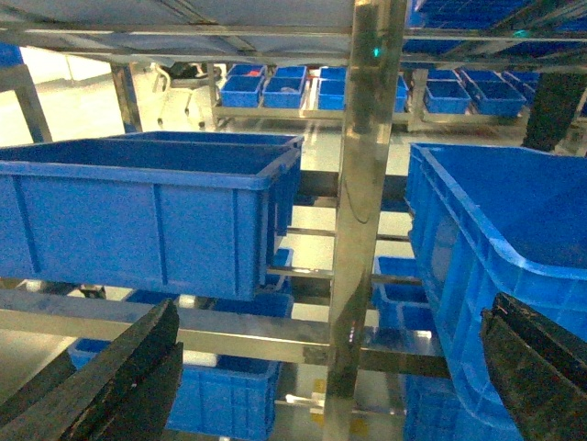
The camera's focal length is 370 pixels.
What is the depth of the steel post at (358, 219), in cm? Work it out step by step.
Real size ~ 3.9 cm
Opposite edges: (337, 217), (378, 221)
Apparent size = sqrt((378 - 337)**2 + (221 - 217)**2) = 41 px
Depth = focal length * real size / apparent size = 370 * 3.9 / 41 = 35.2 cm
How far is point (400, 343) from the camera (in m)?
0.449
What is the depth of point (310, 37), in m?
0.568
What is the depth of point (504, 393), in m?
0.091
